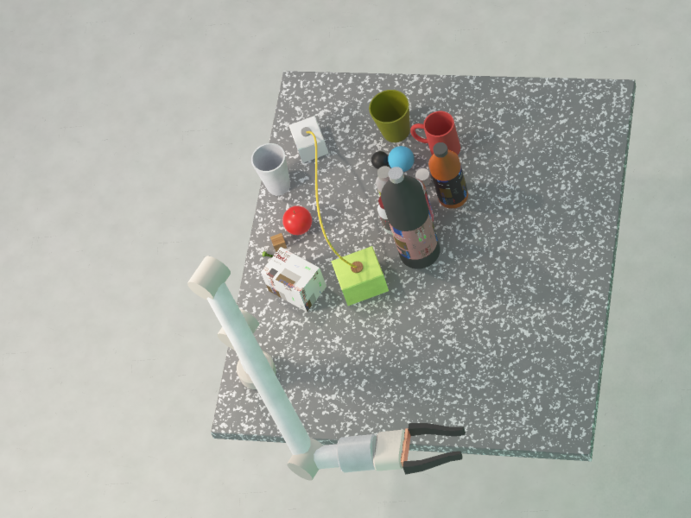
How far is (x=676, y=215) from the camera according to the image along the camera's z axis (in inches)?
248.75

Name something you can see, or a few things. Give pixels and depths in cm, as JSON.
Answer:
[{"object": "bottle", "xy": [409, 220], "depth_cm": 519.5}, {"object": "cup", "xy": [391, 115], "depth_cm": 555.0}]

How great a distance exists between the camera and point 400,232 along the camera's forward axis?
5240 mm

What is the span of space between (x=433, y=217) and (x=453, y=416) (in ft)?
1.559

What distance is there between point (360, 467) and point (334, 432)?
0.207m

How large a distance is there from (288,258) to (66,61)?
1.792m

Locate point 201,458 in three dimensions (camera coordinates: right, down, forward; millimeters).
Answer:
(-353, 491, 6214)

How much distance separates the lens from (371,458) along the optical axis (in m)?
4.987

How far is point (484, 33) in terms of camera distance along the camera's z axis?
671.2 cm

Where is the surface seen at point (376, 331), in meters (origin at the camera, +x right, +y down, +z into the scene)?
(0.064, 0.153, 5.300)

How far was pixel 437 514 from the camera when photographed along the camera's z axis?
19.751 ft

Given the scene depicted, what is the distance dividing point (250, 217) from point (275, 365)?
1.300m

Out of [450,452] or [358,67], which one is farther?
[358,67]

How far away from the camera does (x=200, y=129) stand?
22.051 ft

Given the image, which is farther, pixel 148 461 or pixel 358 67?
pixel 358 67

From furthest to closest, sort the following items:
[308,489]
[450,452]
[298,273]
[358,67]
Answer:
[358,67]
[308,489]
[298,273]
[450,452]

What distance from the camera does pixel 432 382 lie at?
521.4 centimetres

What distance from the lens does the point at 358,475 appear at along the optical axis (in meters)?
6.111
